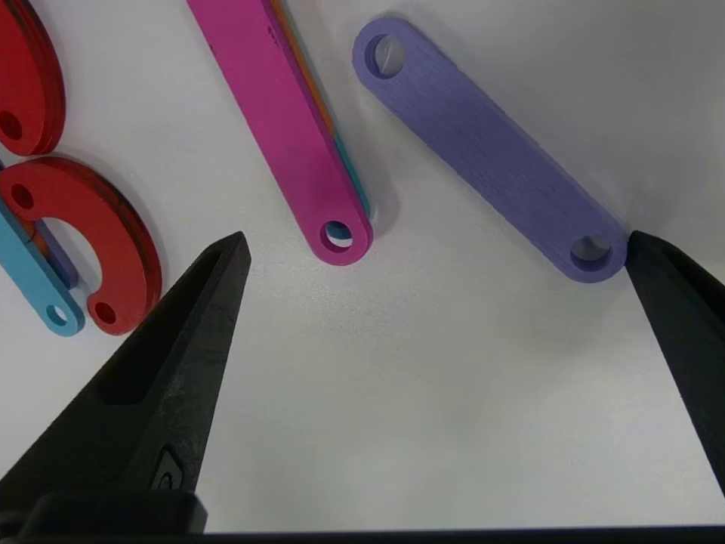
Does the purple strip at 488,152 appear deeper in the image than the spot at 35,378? No
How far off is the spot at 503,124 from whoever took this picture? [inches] 4.6 in
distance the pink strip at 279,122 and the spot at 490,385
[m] 0.102 m
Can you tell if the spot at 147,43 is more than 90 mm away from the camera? Yes
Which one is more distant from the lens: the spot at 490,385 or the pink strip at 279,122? The spot at 490,385
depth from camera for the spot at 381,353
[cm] 16.5 cm
